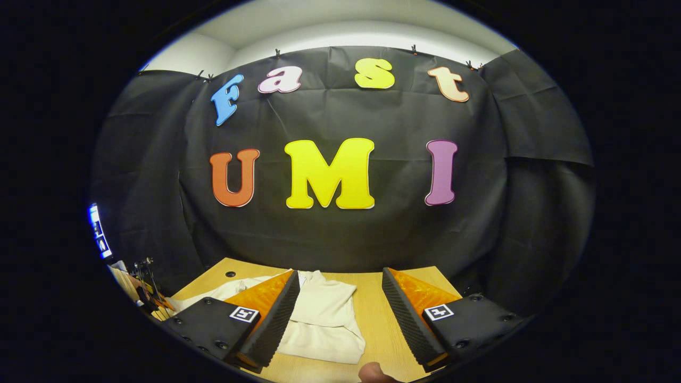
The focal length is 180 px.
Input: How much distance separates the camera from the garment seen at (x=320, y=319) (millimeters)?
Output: About 415 mm
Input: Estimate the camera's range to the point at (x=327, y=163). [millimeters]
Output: About 726 mm
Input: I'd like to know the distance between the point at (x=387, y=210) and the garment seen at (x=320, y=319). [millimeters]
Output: About 569 mm
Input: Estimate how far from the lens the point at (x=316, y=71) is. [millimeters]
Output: About 674 mm
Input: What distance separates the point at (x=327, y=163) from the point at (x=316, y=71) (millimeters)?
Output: About 614 mm
